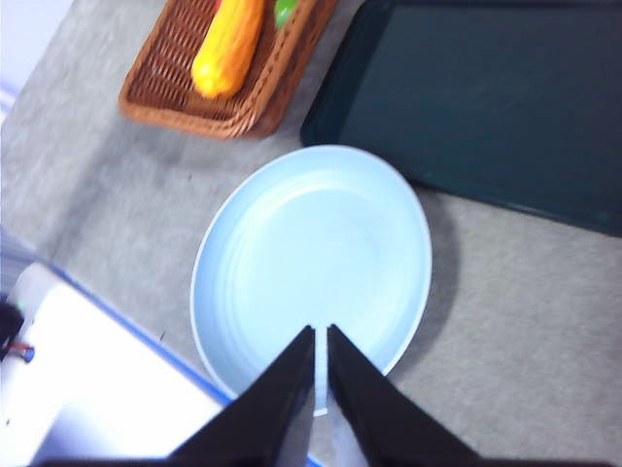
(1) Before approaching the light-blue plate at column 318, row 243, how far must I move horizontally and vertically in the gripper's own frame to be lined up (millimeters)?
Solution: 1mm to the left, 61mm down.
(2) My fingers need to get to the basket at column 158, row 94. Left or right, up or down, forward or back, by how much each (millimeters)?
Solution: 168mm to the left, 39mm up, 380mm forward.
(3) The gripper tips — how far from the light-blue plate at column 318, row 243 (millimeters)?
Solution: Roughly 222mm.
